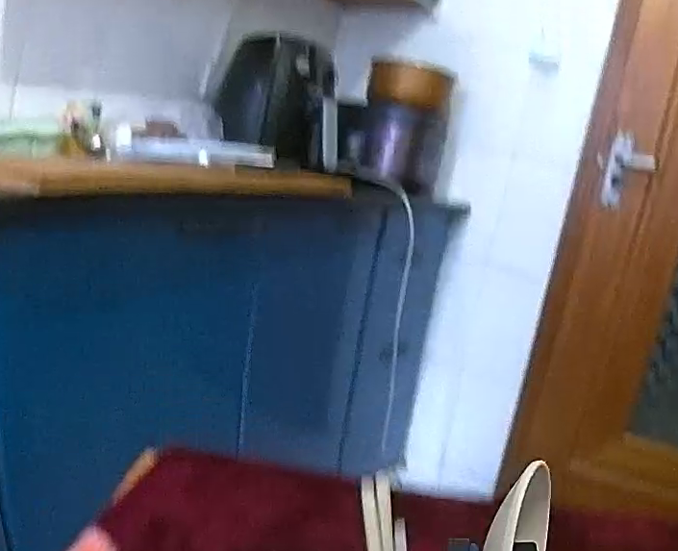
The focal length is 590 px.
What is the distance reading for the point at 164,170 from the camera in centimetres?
69.1

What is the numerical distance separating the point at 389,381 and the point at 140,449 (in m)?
0.806

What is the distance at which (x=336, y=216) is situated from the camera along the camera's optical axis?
3.538ft

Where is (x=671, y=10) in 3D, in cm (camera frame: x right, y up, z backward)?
(72.2, 68.2, -116.3)

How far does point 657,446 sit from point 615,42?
1.025 metres

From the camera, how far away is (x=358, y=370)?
4.258ft

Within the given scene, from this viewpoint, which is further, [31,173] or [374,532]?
[31,173]

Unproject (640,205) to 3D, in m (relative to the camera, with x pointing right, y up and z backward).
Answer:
(0.677, 0.186, -1.241)

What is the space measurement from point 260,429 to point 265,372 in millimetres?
109

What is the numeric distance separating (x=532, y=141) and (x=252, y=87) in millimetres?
722

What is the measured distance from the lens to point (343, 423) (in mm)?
1311

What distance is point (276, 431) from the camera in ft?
3.537

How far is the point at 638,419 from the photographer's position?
129.2 centimetres

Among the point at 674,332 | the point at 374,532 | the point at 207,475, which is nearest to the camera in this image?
the point at 374,532

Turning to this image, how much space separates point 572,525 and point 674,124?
110.5cm

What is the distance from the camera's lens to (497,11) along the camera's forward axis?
1.472 m

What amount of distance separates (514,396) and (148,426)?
1.049 metres

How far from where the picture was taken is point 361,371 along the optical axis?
1321 millimetres

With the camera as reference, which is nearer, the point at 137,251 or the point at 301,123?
the point at 137,251

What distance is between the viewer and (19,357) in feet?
1.933

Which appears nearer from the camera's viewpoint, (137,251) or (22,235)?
(22,235)

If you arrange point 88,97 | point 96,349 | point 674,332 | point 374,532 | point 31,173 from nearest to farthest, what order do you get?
point 374,532 → point 31,173 → point 96,349 → point 88,97 → point 674,332

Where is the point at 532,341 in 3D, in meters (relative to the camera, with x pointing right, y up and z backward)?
(0.491, -0.165, -1.454)
